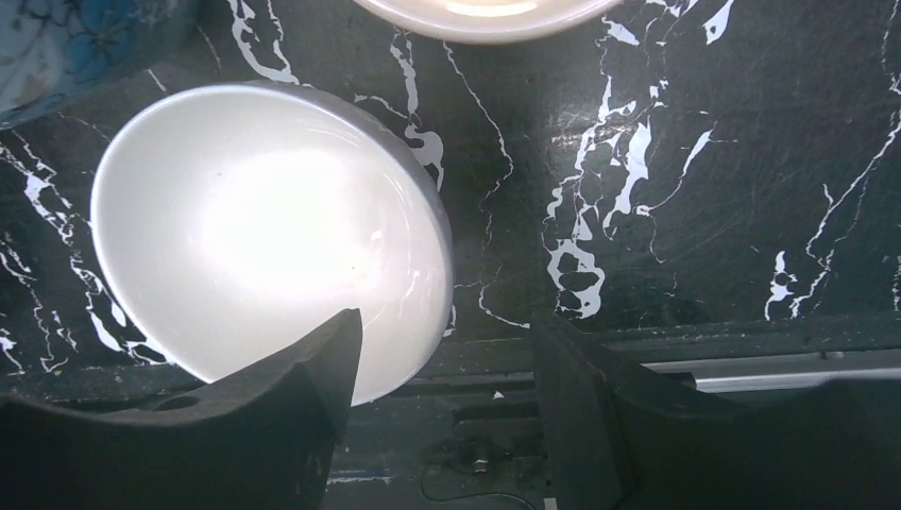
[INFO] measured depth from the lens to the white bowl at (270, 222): 7.6 in
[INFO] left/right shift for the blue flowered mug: left 3.1 in
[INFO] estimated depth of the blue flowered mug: 4.2 in
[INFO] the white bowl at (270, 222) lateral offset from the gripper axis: left 2.7 in
